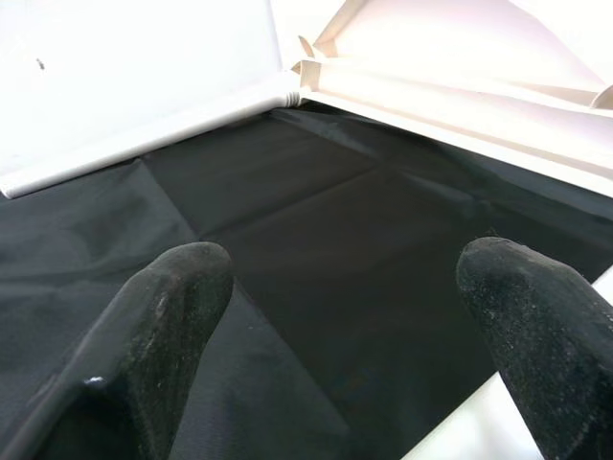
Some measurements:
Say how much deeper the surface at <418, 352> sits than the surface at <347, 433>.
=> 2.9 cm
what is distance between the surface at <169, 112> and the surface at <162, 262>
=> 58.1 cm
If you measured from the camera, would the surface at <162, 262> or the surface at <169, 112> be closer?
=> the surface at <162, 262>
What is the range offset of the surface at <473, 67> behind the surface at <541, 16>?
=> 8.4 cm
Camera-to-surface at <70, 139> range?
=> 53.6 cm
